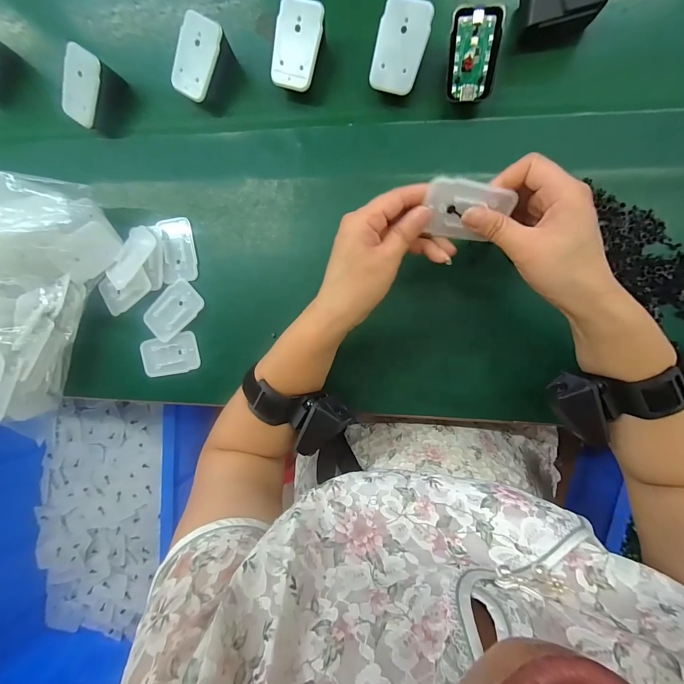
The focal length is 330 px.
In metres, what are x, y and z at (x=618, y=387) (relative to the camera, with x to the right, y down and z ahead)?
(0.214, 0.035, 0.255)

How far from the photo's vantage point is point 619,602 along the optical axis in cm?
19.4

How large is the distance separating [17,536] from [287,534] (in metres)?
0.70

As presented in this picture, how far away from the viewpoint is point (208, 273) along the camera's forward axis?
0.36 m

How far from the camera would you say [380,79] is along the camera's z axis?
12.25 inches

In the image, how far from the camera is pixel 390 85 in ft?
1.02

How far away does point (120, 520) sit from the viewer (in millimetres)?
589

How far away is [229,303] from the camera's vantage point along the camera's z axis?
1.178 feet

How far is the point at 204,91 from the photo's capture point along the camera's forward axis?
333mm

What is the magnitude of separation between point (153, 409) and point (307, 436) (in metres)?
0.45

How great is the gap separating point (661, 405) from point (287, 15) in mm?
452

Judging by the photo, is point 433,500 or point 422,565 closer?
point 422,565

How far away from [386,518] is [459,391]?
17.6cm

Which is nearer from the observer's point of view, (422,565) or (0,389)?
(422,565)

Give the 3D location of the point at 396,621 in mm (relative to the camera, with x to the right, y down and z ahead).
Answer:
(29, 145, 171)

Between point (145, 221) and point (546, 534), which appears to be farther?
point (145, 221)

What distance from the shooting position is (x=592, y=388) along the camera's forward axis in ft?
0.83

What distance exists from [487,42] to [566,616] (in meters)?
0.43

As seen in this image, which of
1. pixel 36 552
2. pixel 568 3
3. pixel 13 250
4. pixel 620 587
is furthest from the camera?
pixel 36 552

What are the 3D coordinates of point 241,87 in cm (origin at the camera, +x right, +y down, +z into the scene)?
(-10.9, -27.5, 35.6)

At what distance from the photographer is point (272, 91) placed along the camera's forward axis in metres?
0.35

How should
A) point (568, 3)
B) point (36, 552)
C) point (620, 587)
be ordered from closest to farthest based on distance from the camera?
point (620, 587) → point (568, 3) → point (36, 552)

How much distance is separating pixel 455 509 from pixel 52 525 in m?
0.74
